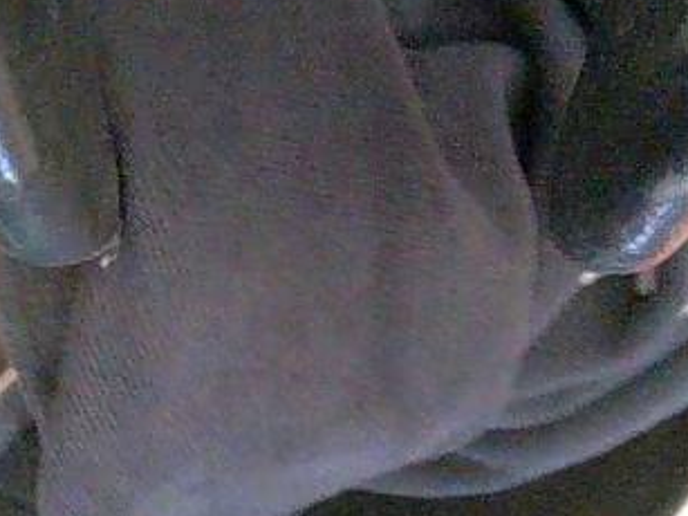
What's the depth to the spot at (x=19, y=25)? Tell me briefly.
Around 0.066 meters.
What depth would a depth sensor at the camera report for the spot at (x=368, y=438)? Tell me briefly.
Approximately 0.118 meters.
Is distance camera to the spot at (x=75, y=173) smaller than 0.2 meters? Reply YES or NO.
YES
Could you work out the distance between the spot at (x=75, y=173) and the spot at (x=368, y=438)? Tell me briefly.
Somewhere around 0.055 meters.
